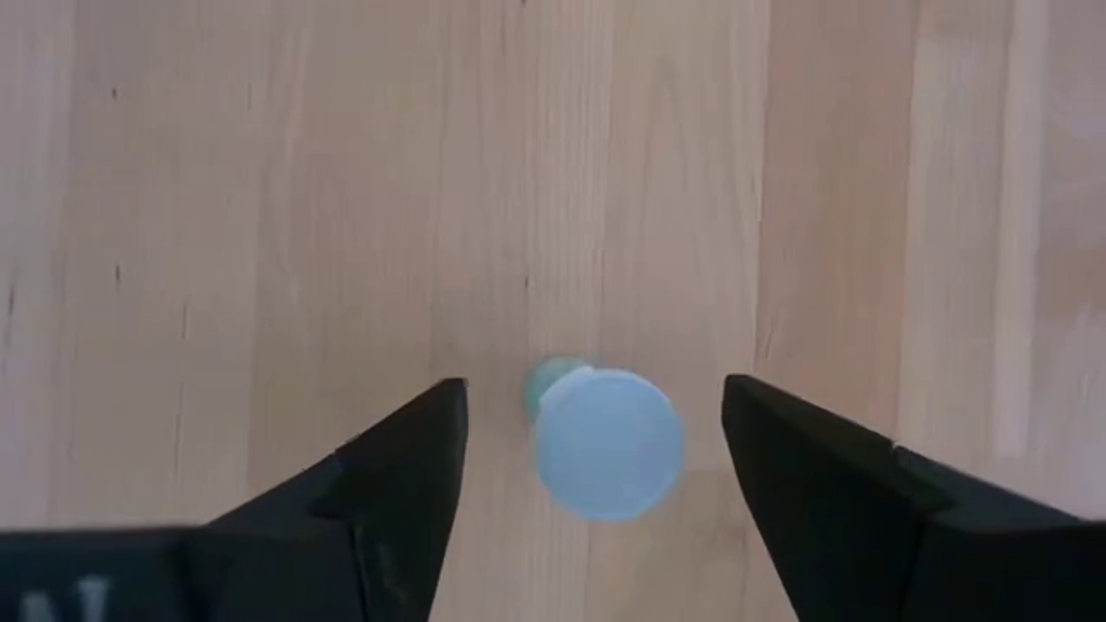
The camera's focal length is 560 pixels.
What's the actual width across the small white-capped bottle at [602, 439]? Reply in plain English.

It measures about 3 centimetres.

